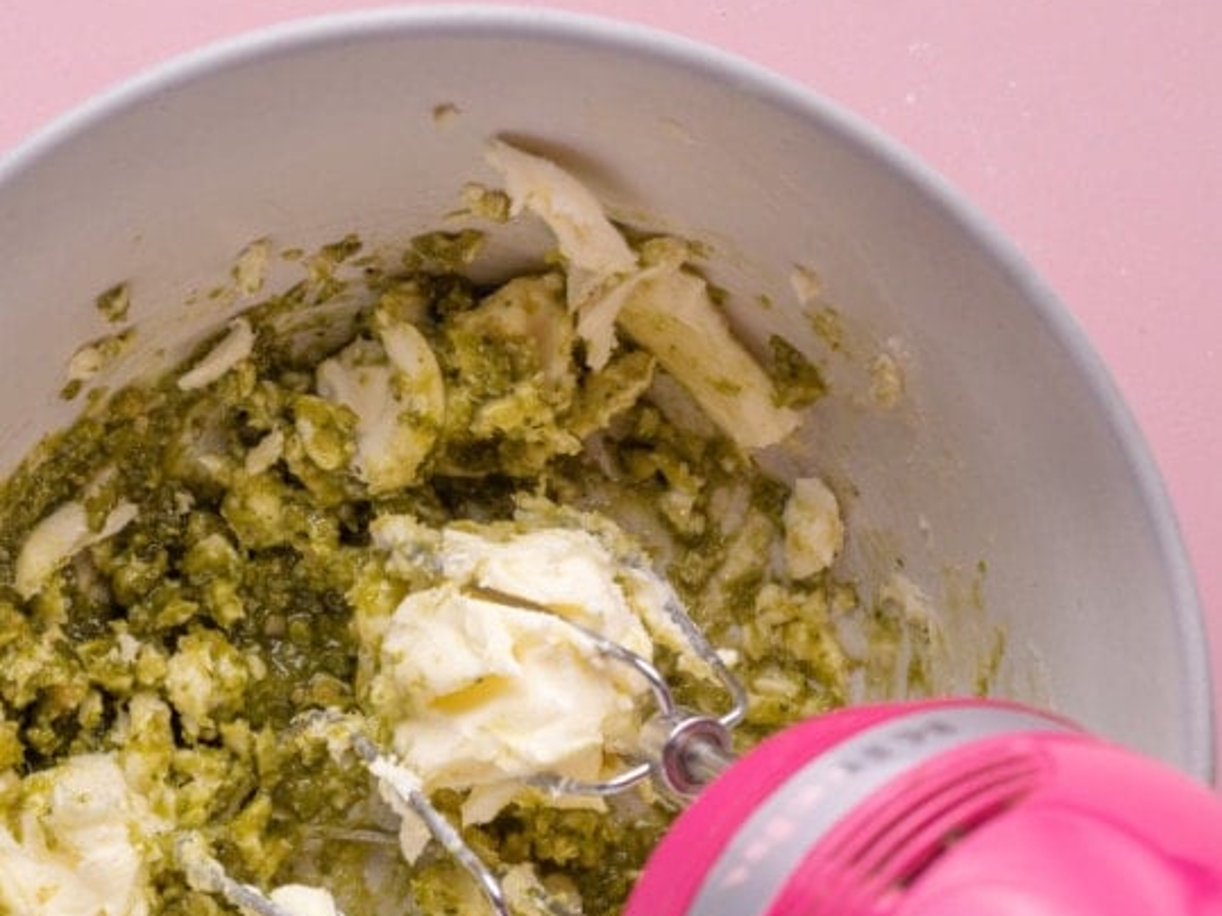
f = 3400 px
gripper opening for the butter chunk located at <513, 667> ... 5 cm.
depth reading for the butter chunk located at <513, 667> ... 61 cm.
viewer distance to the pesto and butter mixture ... 62 cm.
